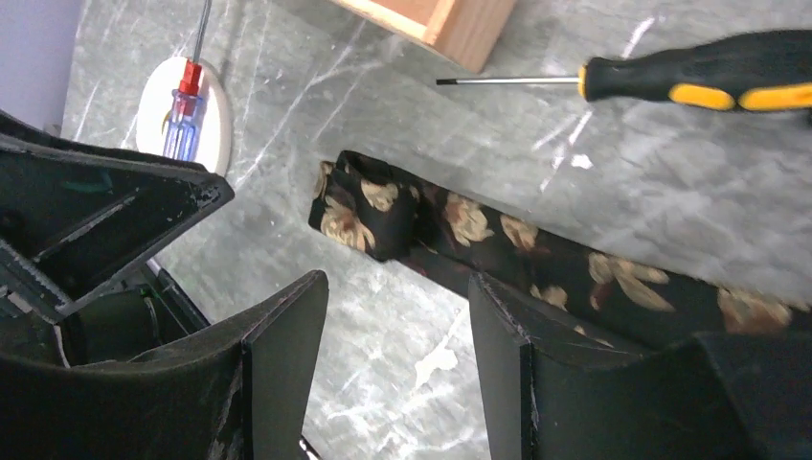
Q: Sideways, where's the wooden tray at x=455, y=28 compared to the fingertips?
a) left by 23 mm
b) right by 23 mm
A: b) right by 23 mm
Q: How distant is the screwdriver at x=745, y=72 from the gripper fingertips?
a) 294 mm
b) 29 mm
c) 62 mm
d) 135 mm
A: d) 135 mm
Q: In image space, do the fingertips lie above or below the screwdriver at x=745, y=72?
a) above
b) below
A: b) below
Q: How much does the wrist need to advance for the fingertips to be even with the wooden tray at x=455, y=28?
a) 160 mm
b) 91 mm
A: b) 91 mm
